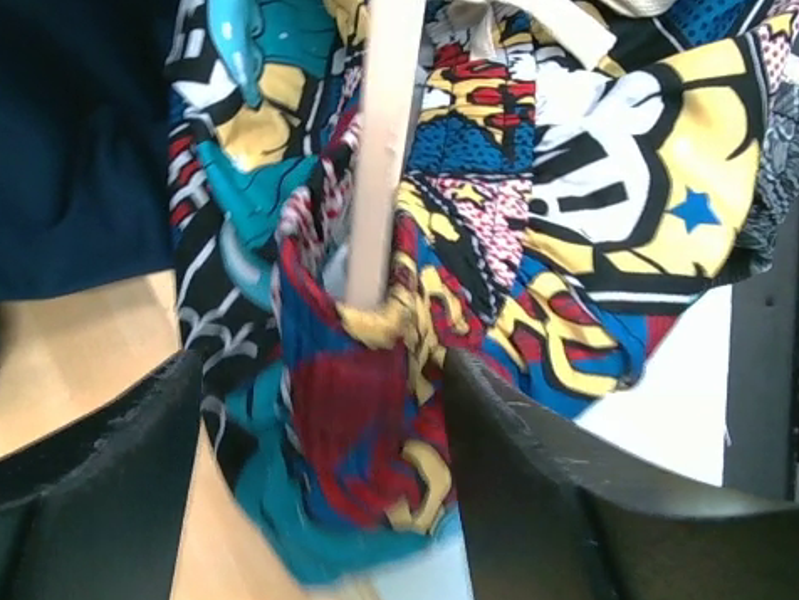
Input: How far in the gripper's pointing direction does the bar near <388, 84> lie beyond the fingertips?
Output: 3.2 cm.
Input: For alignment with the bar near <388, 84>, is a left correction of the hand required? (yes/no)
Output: No.
